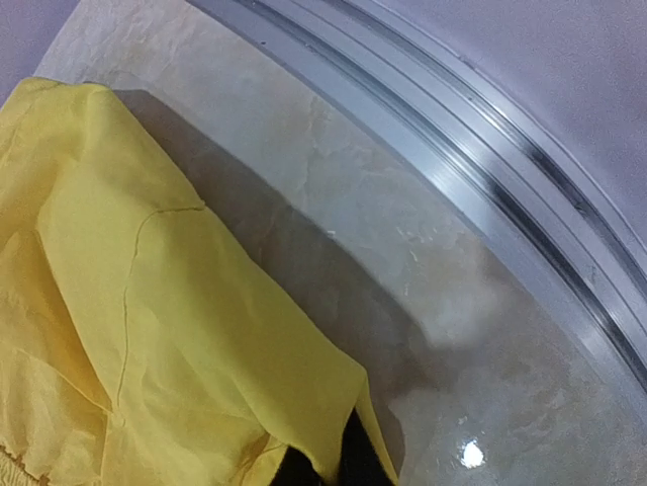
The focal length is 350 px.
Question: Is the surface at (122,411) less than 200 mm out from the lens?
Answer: Yes

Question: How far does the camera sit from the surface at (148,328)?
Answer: 102 mm

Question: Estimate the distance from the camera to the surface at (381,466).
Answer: 62 mm

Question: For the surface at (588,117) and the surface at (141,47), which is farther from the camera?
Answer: The surface at (141,47)

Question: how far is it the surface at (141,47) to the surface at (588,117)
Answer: 238 mm

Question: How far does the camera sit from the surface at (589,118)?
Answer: 106 mm

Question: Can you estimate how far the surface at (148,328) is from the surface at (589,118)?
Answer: 185 mm

